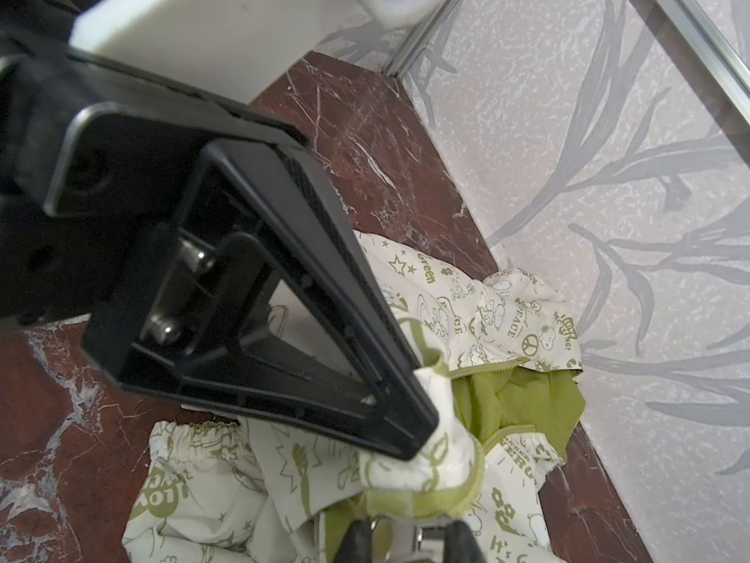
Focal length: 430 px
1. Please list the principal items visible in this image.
The image shows a black robotic gripper, a printed fabric garment, a marbled surface, and a wall with a leaf pattern.
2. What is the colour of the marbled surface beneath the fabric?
The marbled surface is reddish-brown with pale veining.
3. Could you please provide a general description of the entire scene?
A black gripper extends over a crumpled piece of printed fabric, which appears to be a garment with a contrasting lining. The fabric rests on a veined, marble-like surface beside a pale wall decorated with grey leaf shapes. Part of the gripper overlaps the fabric in the foreground.
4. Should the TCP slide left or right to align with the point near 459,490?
right
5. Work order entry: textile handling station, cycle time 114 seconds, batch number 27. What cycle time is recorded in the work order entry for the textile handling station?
The recorded cycle time is 114 seconds.
